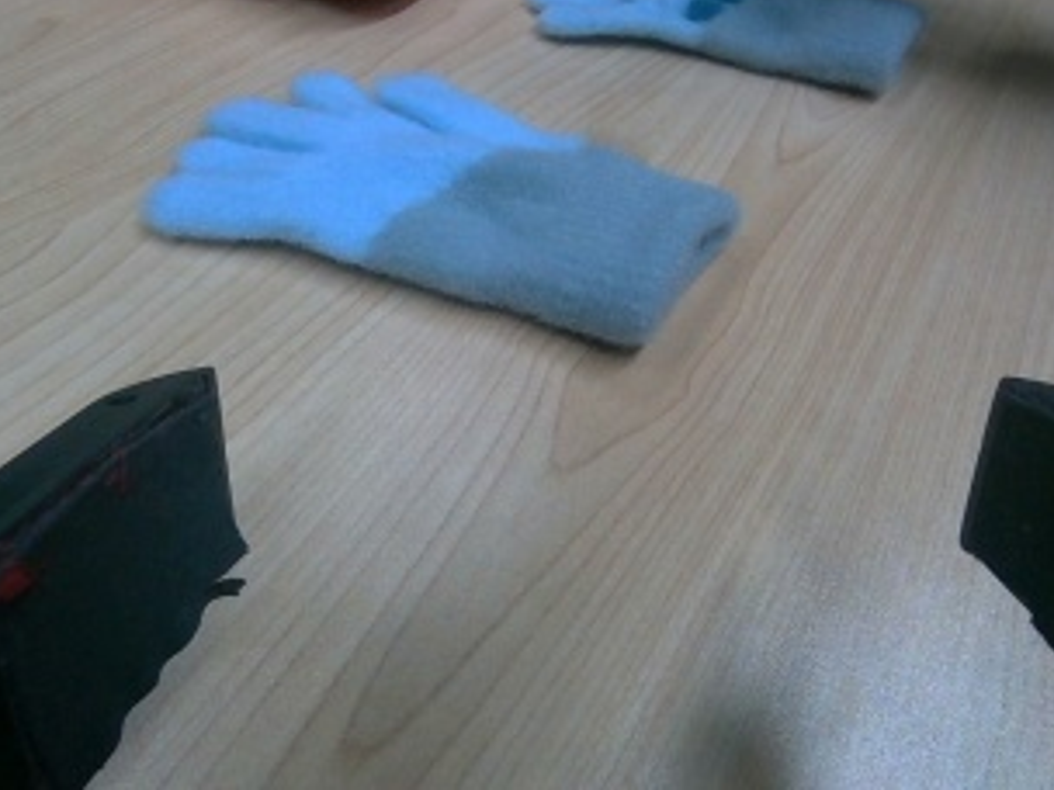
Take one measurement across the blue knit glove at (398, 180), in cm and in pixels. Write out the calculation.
True span ~ 13.4 cm
Opposite edges: (207, 133), (712, 258)
Apparent span = sqrt((712 - 207)**2 + (258 - 133)**2) = 520 px
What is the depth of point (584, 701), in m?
0.115
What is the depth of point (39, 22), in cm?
24.2
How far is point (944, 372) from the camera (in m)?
0.168
